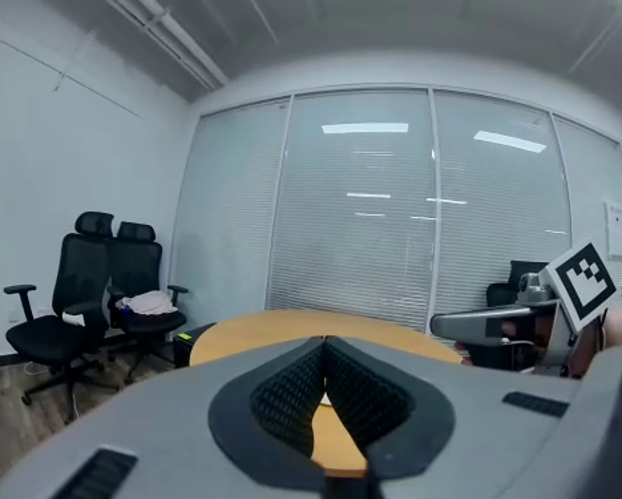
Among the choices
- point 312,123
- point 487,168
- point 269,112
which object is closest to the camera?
point 487,168

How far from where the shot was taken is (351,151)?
127.3 centimetres

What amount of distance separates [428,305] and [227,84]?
274.1cm

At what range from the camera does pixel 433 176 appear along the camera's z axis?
1098mm

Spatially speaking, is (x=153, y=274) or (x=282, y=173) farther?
(x=153, y=274)

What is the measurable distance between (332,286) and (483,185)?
1.189 meters

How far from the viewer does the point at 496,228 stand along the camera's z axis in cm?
96.1

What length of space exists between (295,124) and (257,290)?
4.318 ft

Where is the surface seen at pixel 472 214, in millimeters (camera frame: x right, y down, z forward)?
(998, -207, 1015)

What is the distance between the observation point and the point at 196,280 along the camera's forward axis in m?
1.648

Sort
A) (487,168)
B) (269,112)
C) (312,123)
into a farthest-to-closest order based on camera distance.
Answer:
(269,112), (312,123), (487,168)

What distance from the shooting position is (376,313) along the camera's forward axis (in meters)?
1.177

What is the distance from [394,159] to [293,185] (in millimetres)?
722

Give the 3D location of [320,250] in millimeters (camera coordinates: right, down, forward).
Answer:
(65, 9, 1308)

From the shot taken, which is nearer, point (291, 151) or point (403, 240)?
point (403, 240)

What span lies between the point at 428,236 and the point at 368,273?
17.17 inches

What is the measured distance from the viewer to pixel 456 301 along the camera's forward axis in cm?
102.6

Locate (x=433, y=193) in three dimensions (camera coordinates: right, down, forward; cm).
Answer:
(76.7, -34.7, 109.5)

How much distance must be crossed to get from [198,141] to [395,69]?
1948 mm

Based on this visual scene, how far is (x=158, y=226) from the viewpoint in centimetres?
173.8

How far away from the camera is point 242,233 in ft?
4.946

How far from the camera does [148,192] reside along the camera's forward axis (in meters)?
1.600

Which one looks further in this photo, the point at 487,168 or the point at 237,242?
the point at 237,242
